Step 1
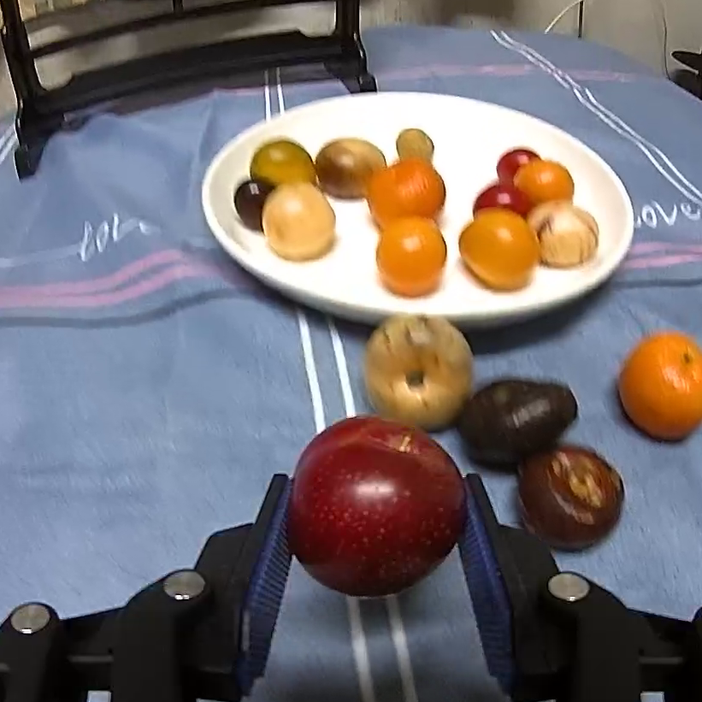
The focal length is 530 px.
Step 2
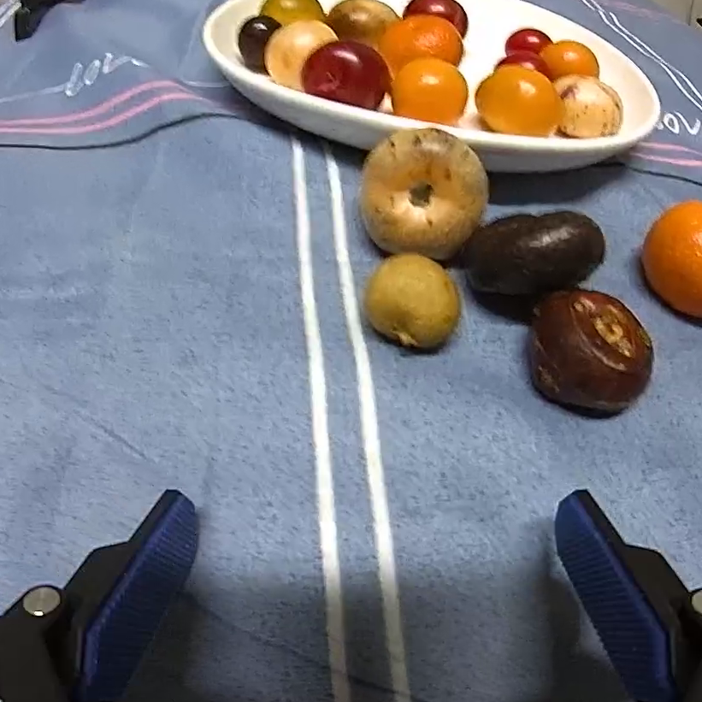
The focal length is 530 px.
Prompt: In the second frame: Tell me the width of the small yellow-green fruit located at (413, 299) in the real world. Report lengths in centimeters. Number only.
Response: 2.9

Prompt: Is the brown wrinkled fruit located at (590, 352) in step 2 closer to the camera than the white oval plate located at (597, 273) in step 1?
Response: Yep

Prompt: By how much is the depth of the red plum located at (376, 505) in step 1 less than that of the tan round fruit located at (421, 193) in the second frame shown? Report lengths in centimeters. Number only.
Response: 7.4

